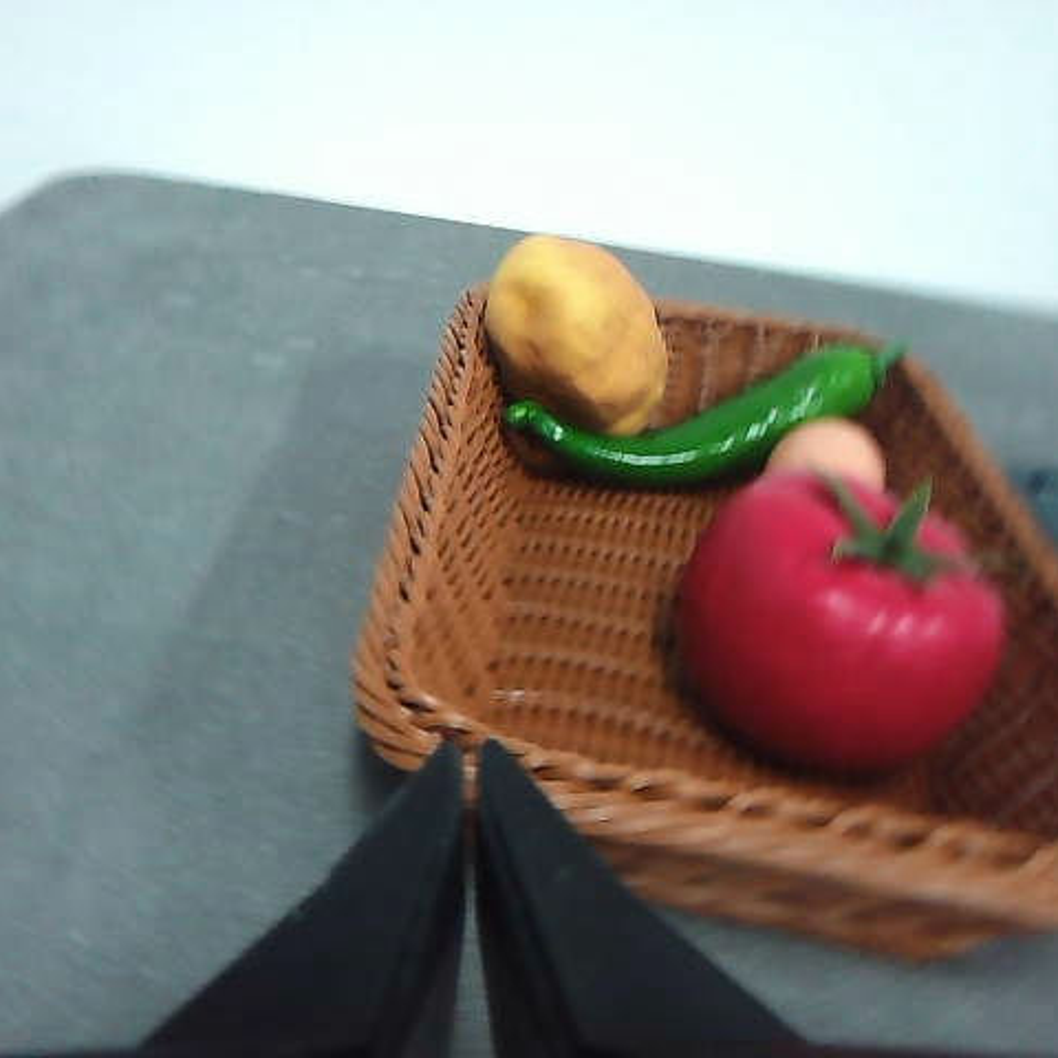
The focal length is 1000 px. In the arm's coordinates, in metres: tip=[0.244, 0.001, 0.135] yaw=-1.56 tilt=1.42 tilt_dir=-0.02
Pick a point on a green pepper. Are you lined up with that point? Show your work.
Green pepper: at (834, 380)
Going straight down, the gripper lands: below the picture
Offset right in the picture ≈ 0.152 m
Offset up in the picture ≈ 0.284 m
Picture right, in the arm's axes = (cos(yaw), sin(yaw)) = (cos(-1.56), sin(-1.56)) = (0.011, -1.000)
Picture up, in the arm's axes = (-sin(yaw), cos(yaw)) = (1.000, 0.011)
Move = offset right × picture right + offset up × picture up = 0.152 × (0.011, -1.000) + 0.284 × (1.000, 0.011) = (0.286, -0.149) m
Target = tip + move = (0.244, 0.001) + (0.286, -0.149) = (0.530, -0.148) m
Distance to move = √(0.286² + (-0.149)²) = 0.322 m
Lined up (within 0.02 m)? 0.322 ≥ 0.02, so no
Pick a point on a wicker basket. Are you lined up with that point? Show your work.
Wicker basket: at (525, 585)
Going straight down, the gripper lands: below the picture
Offset right in the picture ≈ 0.033 m
Offset up in the picture ≈ 0.196 m
Picture right, in the arm's axes = (cos(yaw), sin(yaw)) = (cos(-1.56), sin(-1.56)) = (0.011, -1.000)
Picture up, in the arm's axes = (-sin(yaw), cos(yaw)) = (1.000, 0.011)
Move = offset right × picture right + offset up × picture up = 0.033 × (0.011, -1.000) + 0.196 × (1.000, 0.011) = (0.196, -0.031) m
Target = tip + move = (0.244, 0.001) + (0.196, -0.031) = (0.440, -0.030) m
Distance to move = √(0.196² + (-0.031)²) = 0.198 m
Lined up (within 0.02 m)? 0.198 ≥ 0.02, so no
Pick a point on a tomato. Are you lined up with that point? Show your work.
Tomato: at (838, 618)
Going straight down, the gripper lands: below the picture
Offset right in the picture ≈ 0.098 m
Offset up in the picture ≈ 0.113 m
Picture right, in the arm's axes = (cos(yaw), sin(yaw)) = (cos(-1.56), sin(-1.56)) = (0.011, -1.000)
Picture up, in the arm's axes = (-sin(yaw), cos(yaw)) = (1.000, 0.011)
Move = offset right × picture right + offset up × picture up = 0.098 × (0.011, -1.000) + 0.113 × (1.000, 0.011) = (0.114, -0.097) m
Target = tip + move = (0.244, 0.001) + (0.114, -0.097) = (0.358, -0.096) m
Distance to move = √(0.114² + (-0.097)²) = 0.150 m
Lined up (within 0.02 m)? 0.150 ≥ 0.02, so no
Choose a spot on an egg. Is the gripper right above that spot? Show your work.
Egg: at (829, 446)
Going straight down, the gripper lands: below the picture
Offset right in the picture ≈ 0.143 m
Offset up in the picture ≈ 0.247 m
Picture right, in the arm's axes = (cos(yaw), sin(yaw)) = (cos(-1.56), sin(-1.56)) = (0.011, -1.000)
Picture up, in the arm's axes = (-sin(yaw), cos(yaw)) = (1.000, 0.011)
Move = offset right × picture right + offset up × picture up = 0.143 × (0.011, -1.000) + 0.247 × (1.000, 0.011) = (0.249, -0.140) m
Target = tip + move = (0.244, 0.001) + (0.249, -0.140) = (0.493, -0.139) m
Distance to move = √(0.249² + (-0.140)²) = 0.286 m
Lined up (within 0.02 m)? 0.286 ≥ 0.02, so no
